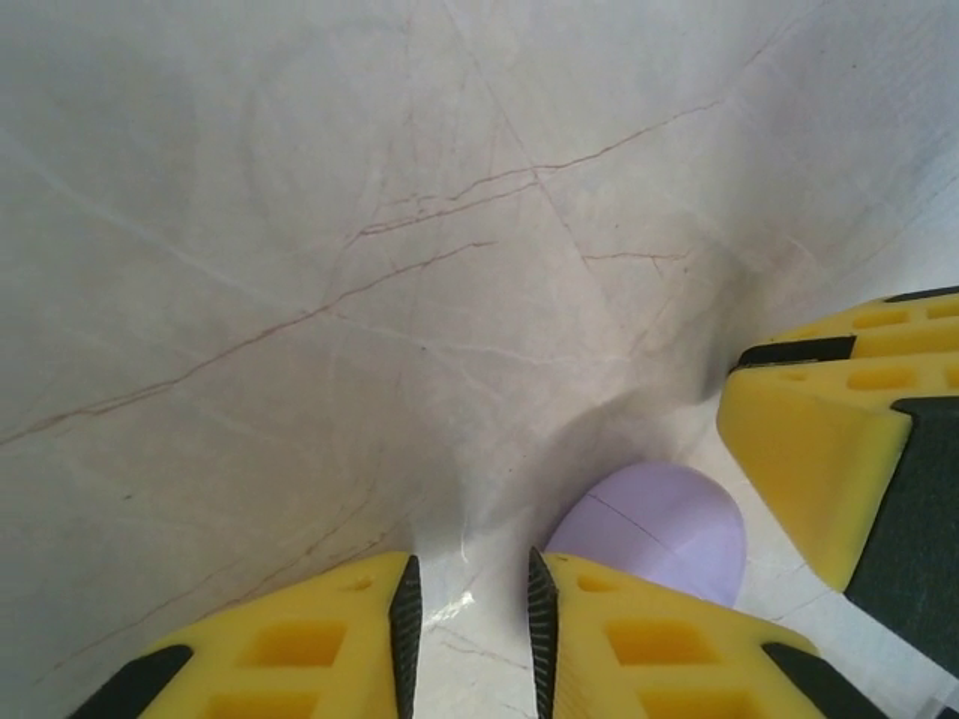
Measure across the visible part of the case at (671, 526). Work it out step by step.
Actual size ~ 3.3 cm
Edge pixels: (580, 499), (745, 548)
Size in the image = sqrt((745 - 580)**2 + (548 - 499)**2) = 172 px
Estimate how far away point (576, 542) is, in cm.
10.1
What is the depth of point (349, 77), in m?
0.07
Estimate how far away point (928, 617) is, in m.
0.09
